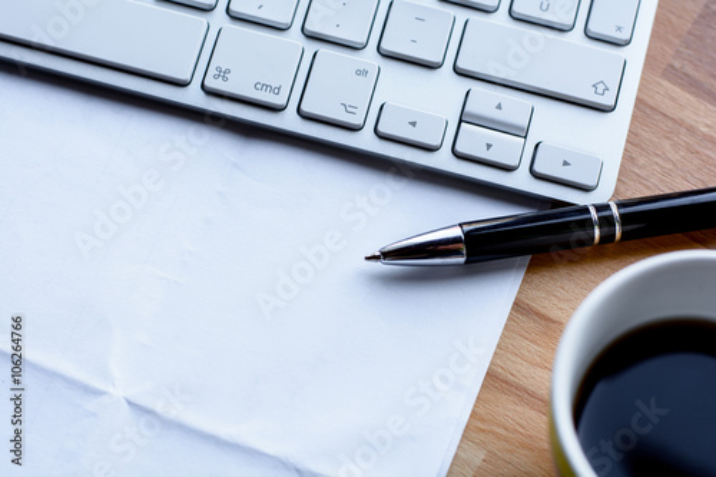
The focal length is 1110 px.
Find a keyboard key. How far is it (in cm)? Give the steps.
Pixel: (540, 63)
Edge pixels: (461, 43), (620, 83)
Size in the image = sqrt((620 - 461)^2 + (83 - 43)^2) = 164 px
True size ≈ 3.9 cm
Distance from the camera = focal length * true size / size in the image = 1110 * 3.9 / 164 = 26.4 cm
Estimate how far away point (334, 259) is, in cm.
26.8
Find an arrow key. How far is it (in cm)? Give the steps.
Pixel: (566, 166)
Edge pixels: (534, 158), (599, 175)
Size in the image = sqrt((599 - 534)^2 + (175 - 158)^2) = 67 px
True size ≈ 1.6 cm
Distance from the camera = focal length * true size / size in the image = 1110 * 1.6 / 67 = 26.5 cm
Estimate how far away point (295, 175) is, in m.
0.275
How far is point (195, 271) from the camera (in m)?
0.266
